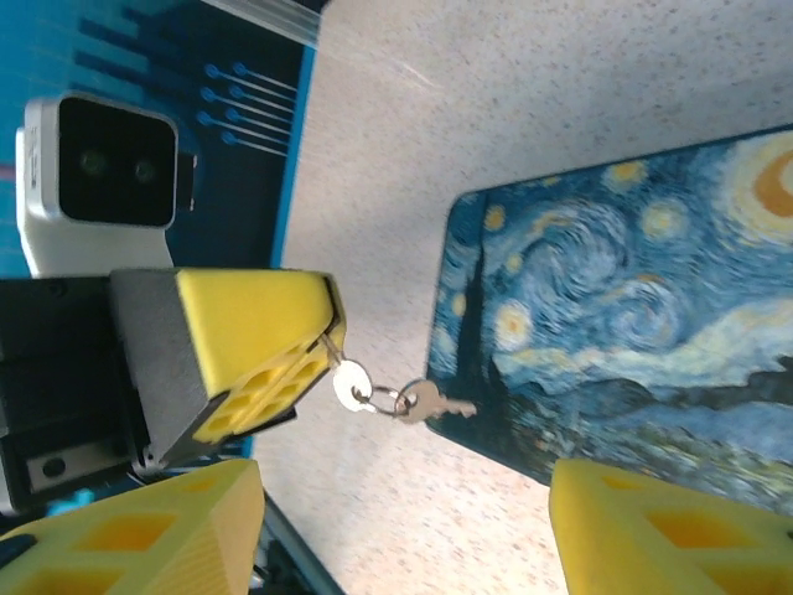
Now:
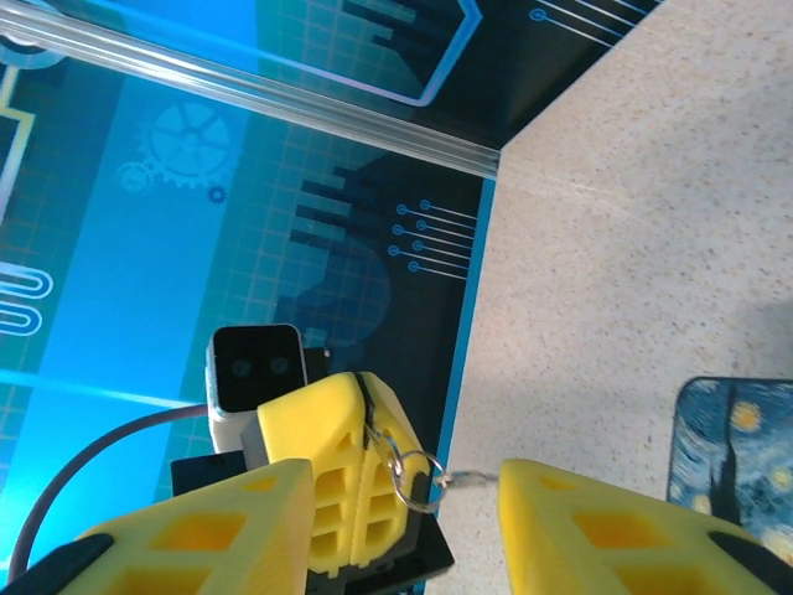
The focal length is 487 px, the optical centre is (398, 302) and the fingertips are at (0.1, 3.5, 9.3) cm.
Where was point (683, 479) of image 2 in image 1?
[447, 284]
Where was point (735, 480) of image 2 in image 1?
[483, 273]
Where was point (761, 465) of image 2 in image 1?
[501, 256]
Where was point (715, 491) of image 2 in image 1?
[469, 287]
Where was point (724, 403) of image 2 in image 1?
[480, 211]
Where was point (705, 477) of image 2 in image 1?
[463, 278]
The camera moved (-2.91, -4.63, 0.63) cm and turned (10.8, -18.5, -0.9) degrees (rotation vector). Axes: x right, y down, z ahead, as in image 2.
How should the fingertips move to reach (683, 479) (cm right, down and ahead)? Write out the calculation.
Match in image 1: (447, 284)
Lens distortion: small
Without the rotation = (447, 284) rotated by (-10.8, 18.5, 0.9) degrees = (619, 382)
Shift in y = 382 − 479 = -97 px
Pixels from centre = 382 − 302 = 80 px
Depth = (focal length × move down − pixels from centre × move ahead) / shift = (487 × (-4.63) − 80 × 0.63) / (-97) = (-2254.81 − 50.4) / (-97) = -2305.21 / (-97) = 23.8 cm
Right of the camera ≈ 14.2 cm
Down from the camera ≈ 8.7 cm
Offset = (right, down, depth) − fingertips = (14.2, 8.7, 23.8) − (0.1, 3.5, 9.3) = (14.1, 5.2, 14.5) cm
If I closed now, would that point be between the fingertips? no
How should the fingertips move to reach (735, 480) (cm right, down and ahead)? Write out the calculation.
Match in image 1: (483, 273)
Lens distortion: small
Without the rotation = (483, 273) rotated by (-10.8, 18.5, 0.9) degrees = (663, 371)
Shift in y = 371 − 480 = -109 px
Pixels from centre = 371 − 302 = 69 px
Depth = (focal length × move down − pixels from centre × move ahead) / shift = (487 × (-4.63) − 69 × 0.63) / (-109) = (-2254.81 − 43.47) / (-109) = -2298.28 / (-109) = 21.1 cm
Right of the camera ≈ 14.9 cm
Down from the camera ≈ 7.8 cm
Offset = (right, down, depth) − fingertips = (14.9, 7.8, 21.1) − (0.1, 3.5, 9.3) = (14.8, 4.3, 11.8) cm
If I closed now, would that point be between the fingertips? no
